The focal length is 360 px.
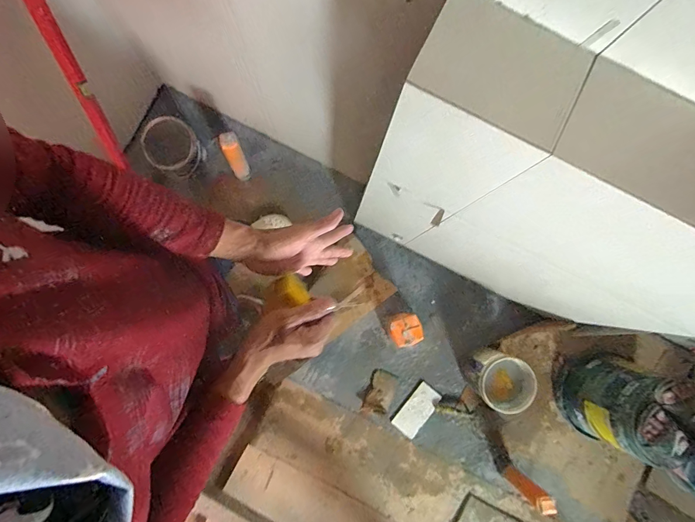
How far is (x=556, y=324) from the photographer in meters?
1.292

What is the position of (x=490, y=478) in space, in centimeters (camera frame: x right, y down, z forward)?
(53.3, 80.9, 135.4)

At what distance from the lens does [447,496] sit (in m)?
1.346

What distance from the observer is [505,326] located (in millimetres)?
1357

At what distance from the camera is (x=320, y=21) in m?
1.078

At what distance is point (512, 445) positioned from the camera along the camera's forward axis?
1.369 m

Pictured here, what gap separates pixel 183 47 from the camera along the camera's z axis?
119.1 cm

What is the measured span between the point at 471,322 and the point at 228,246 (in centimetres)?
113.5

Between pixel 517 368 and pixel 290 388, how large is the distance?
0.779 metres

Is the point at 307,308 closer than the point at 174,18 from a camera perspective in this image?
Yes

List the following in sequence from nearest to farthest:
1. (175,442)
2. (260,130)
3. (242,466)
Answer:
(175,442), (242,466), (260,130)

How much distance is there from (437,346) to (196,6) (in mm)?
1360

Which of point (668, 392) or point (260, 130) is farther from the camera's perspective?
point (260, 130)

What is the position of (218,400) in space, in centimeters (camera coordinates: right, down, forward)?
(-16.0, 17.3, 45.0)

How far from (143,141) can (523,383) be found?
1.507m

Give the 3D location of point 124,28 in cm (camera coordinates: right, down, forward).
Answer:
(-68.4, -71.3, 111.8)

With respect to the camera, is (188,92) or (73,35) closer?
(73,35)

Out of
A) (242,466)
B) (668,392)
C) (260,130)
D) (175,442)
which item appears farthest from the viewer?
(260,130)

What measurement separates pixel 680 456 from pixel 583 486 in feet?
1.697

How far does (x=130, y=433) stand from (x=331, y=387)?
1.112m

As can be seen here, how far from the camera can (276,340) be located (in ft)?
1.460

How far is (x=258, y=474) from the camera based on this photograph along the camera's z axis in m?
1.282

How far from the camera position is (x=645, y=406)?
1077 mm
